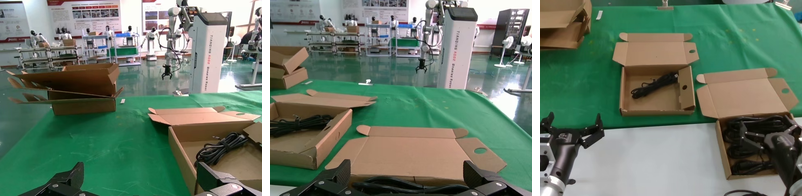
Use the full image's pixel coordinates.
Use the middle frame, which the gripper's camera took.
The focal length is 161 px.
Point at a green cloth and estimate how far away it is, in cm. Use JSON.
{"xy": [433, 110], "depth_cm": 55.3}
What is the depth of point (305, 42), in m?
4.407
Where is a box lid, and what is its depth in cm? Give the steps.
Position in the image: (409, 153)
Edge pixels: (341, 148), (498, 156)
Size in the image = sqrt((498 - 341)**2 + (156 - 148)**2) = 157 px
Physical size ~ 33.5 cm
Depth = focal length * physical size / size in the image = 161 * 33.5 / 157 = 34.4 cm
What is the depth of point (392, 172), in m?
0.263
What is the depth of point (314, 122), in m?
0.411
